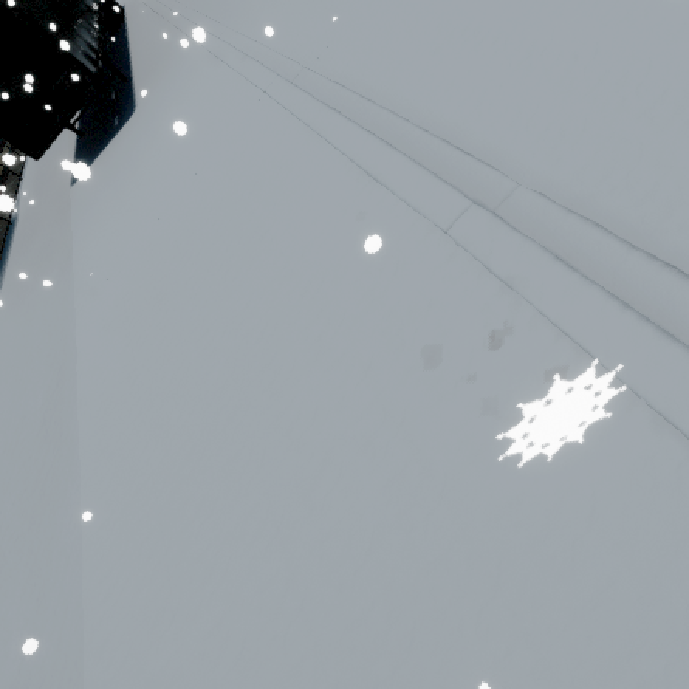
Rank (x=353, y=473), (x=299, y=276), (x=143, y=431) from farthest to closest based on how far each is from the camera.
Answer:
1. (x=143, y=431)
2. (x=299, y=276)
3. (x=353, y=473)

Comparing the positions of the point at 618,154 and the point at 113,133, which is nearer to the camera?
the point at 618,154

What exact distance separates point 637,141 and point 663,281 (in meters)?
1.36

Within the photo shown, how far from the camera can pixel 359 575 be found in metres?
3.15

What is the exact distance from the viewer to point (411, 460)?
3325 mm

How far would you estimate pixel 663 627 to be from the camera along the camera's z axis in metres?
2.04

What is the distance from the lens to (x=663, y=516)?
2242mm

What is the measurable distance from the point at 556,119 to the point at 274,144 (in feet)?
13.3

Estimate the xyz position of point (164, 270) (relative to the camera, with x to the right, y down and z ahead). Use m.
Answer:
(-2.59, -1.05, 7.61)

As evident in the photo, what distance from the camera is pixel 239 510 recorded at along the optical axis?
4.18 m

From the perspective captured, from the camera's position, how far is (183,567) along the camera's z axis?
4.29m

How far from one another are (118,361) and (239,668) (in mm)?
4861

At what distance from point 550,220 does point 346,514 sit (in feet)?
8.84

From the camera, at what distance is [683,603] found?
2.04 metres

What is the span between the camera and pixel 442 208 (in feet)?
14.1

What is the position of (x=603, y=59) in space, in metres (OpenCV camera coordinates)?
(2.26, -2.45, 4.34)

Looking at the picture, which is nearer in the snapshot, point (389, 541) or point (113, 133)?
point (389, 541)

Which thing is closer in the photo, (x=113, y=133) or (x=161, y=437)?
(x=161, y=437)

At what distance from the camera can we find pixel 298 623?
3279 millimetres

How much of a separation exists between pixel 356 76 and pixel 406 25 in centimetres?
90

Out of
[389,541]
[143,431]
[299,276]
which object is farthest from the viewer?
[143,431]

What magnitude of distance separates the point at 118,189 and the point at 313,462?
9.49 meters

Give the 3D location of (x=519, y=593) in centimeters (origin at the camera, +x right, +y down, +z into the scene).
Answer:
(94, 134, 248)
